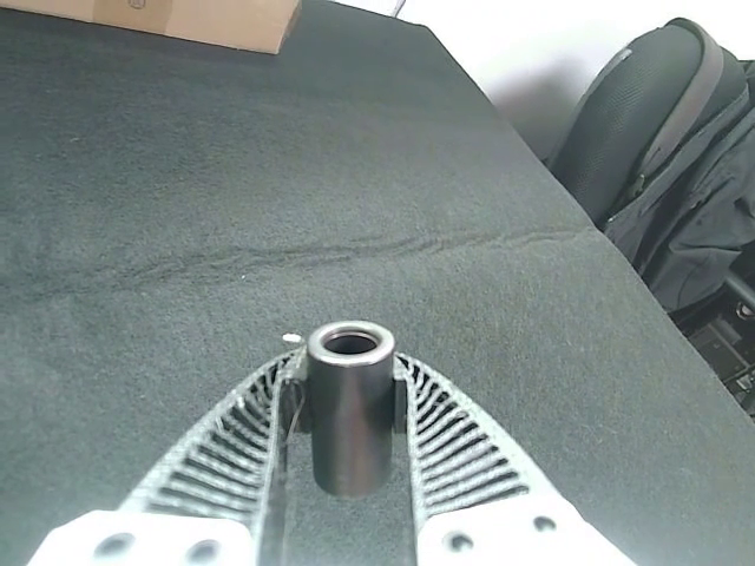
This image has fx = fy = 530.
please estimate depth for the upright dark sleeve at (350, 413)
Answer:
From the viewpoint of this photo, the upright dark sleeve at (350, 413) is 11.9 centimetres away.
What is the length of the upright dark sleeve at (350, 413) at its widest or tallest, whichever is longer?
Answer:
The longest measurement of the upright dark sleeve at (350, 413) is around 4.1 centimetres.
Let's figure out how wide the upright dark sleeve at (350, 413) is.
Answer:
For the upright dark sleeve at (350, 413), the width is 2.0 centimetres.
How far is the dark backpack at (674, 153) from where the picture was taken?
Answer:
The estimated depth of the dark backpack at (674, 153) from the camera is 70.9 centimetres.
